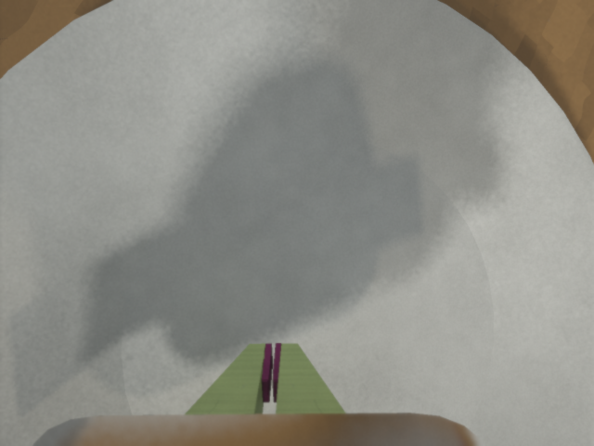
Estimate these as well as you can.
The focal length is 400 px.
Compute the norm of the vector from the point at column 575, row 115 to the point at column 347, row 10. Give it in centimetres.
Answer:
Approximately 13.8 centimetres
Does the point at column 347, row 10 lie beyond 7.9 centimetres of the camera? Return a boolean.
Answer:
True
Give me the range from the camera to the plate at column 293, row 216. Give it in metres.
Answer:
Approximately 0.153 metres
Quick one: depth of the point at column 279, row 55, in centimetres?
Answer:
Approximately 14.6 centimetres
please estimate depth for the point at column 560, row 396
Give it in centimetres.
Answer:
Approximately 17.3 centimetres
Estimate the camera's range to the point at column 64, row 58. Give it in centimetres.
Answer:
Approximately 11.6 centimetres
